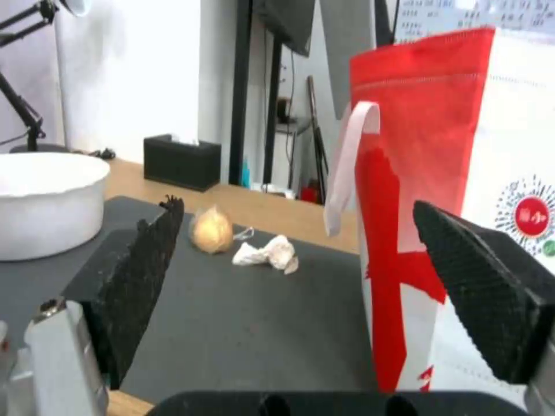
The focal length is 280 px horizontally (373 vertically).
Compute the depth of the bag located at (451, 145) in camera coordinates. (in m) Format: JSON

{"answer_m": 0.226}

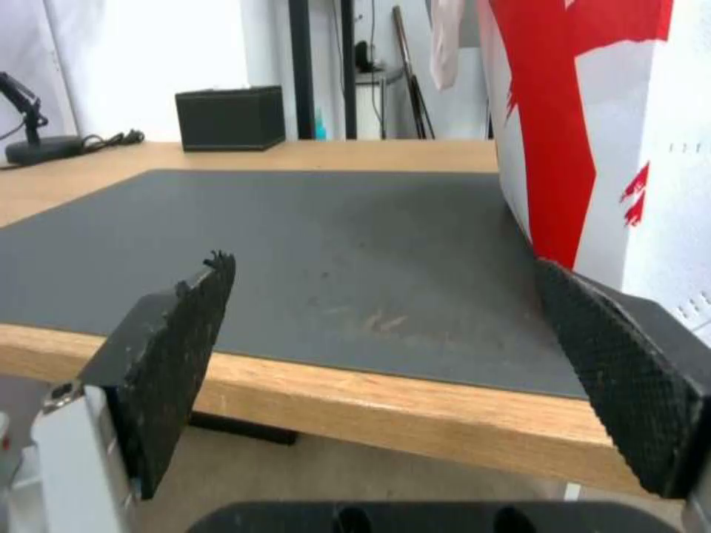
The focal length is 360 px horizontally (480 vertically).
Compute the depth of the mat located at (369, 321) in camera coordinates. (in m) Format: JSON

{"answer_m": 0.268}

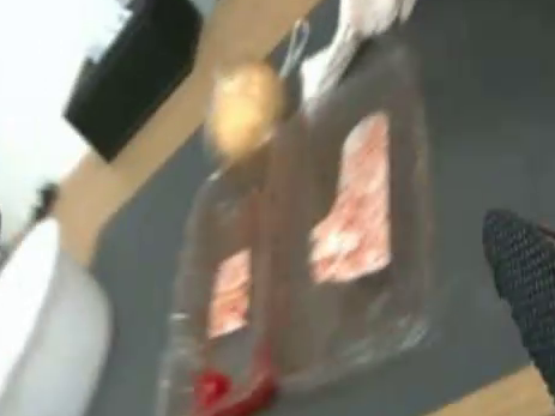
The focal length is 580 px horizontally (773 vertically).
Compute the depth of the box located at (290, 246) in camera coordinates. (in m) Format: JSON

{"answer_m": 0.432}

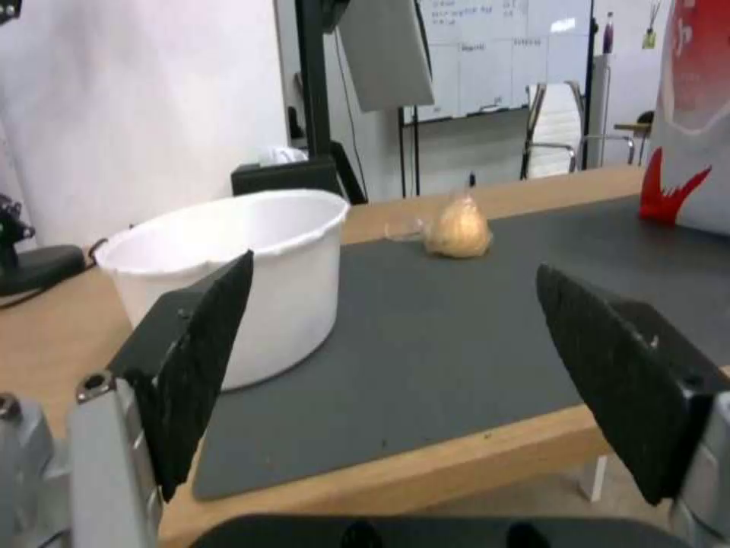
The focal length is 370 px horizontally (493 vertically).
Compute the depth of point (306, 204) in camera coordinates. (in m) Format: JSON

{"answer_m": 0.442}

